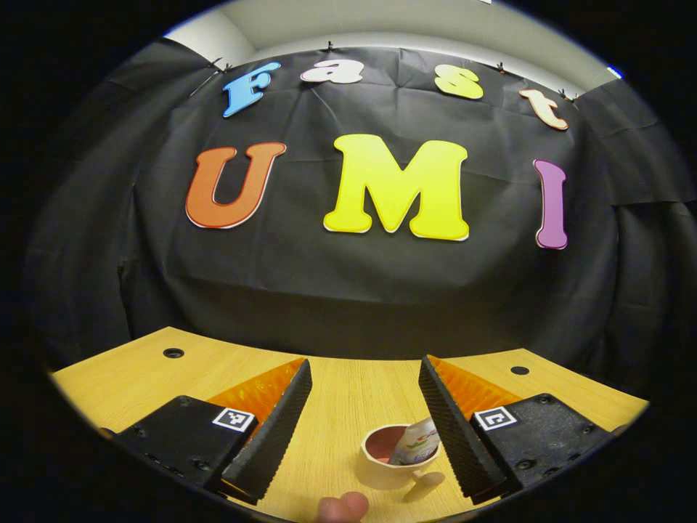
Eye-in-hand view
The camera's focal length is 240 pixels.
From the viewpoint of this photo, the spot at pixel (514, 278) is 0.465 m away.
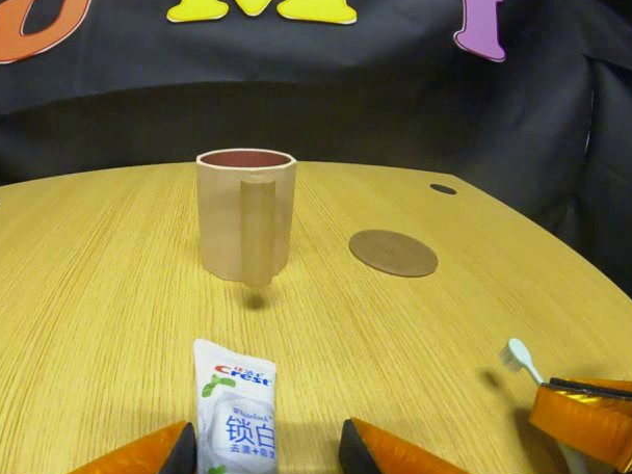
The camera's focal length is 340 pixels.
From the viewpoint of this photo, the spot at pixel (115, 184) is 0.425 m away.
